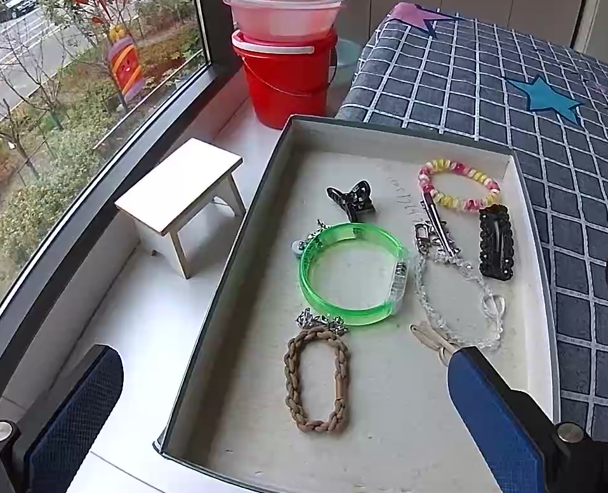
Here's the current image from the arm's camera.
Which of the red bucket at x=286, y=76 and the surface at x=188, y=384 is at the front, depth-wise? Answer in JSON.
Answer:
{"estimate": "surface at x=188, y=384"}
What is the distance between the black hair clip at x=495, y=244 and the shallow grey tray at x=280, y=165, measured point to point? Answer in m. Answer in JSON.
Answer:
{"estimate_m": 0.185}
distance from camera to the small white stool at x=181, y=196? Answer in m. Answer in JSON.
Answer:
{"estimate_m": 0.855}
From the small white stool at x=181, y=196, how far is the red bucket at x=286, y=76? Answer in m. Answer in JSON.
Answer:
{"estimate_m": 0.528}
